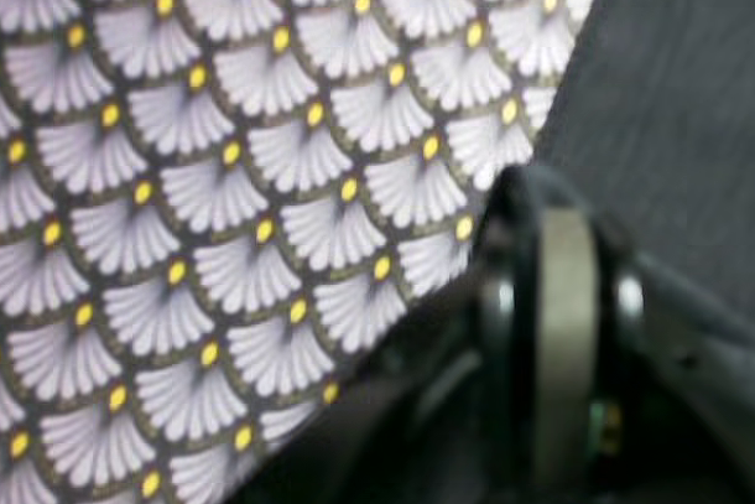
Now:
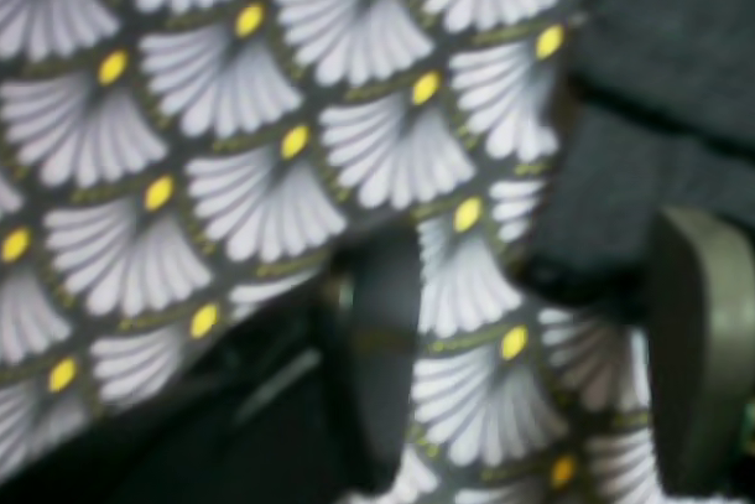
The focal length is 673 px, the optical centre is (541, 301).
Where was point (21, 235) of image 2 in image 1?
out of view
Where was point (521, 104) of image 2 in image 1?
hidden
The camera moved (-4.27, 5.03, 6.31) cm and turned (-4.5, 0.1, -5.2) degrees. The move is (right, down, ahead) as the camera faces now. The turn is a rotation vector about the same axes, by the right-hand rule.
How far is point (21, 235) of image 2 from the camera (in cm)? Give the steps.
Same point in image 1: out of view, so can't triangulate
Depth ≈ 12.8 cm
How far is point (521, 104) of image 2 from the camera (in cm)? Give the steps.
Same point in image 1: hidden, so can't triangulate
Depth ≈ 13.6 cm
